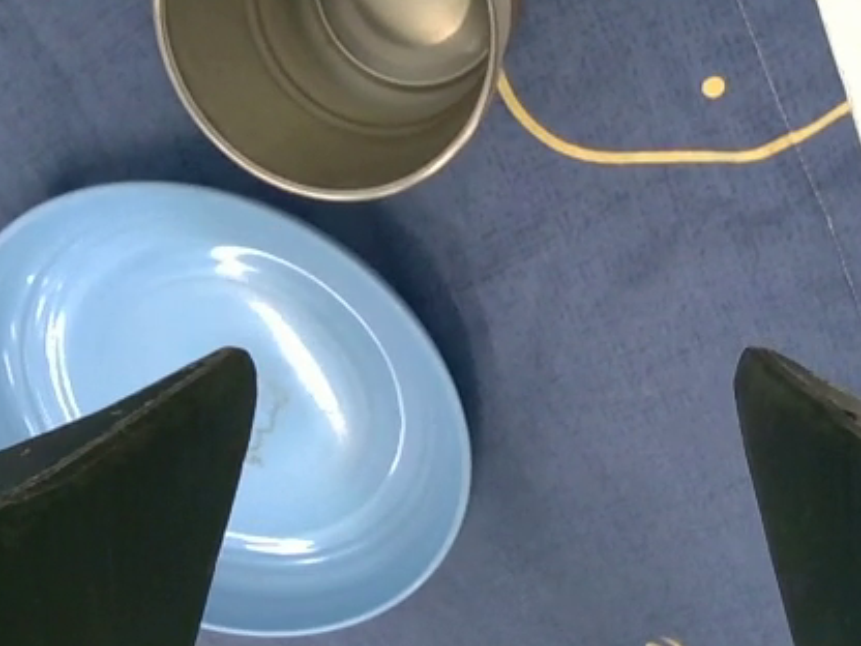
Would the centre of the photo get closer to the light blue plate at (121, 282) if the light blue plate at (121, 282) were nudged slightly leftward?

no

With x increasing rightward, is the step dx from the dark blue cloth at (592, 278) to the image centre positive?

no

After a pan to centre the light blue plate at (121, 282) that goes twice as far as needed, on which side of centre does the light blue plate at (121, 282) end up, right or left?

right

